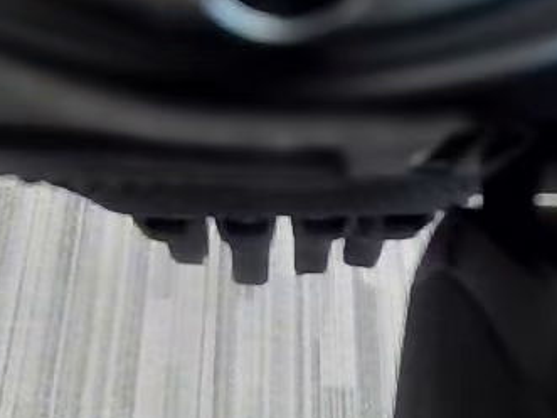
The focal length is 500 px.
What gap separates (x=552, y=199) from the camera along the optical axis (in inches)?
1.92

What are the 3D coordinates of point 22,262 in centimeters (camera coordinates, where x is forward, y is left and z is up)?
(58.4, 29.4, -6.3)

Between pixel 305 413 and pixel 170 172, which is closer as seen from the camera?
pixel 170 172

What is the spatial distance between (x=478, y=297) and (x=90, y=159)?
45mm

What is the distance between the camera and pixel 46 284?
57.8 centimetres

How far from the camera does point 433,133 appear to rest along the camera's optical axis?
5.1 cm

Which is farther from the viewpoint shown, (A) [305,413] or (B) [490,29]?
(A) [305,413]

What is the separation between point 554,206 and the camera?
4.8 cm

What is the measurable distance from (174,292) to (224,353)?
0.10 metres

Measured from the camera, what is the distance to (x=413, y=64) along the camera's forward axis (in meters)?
0.05

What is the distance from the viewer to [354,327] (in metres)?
0.62

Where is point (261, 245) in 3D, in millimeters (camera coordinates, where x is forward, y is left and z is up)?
(105, 3, -8)

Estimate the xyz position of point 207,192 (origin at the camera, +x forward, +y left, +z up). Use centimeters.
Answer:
(6.8, 0.9, 0.2)

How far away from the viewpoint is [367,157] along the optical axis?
0.06 m

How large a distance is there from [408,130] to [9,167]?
1.84 inches

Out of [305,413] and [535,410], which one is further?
[305,413]

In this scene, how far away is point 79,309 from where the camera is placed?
0.57 m

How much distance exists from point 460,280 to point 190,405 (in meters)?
0.55

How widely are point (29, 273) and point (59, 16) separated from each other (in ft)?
1.97

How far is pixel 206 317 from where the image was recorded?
0.59 meters

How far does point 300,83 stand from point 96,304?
0.58m
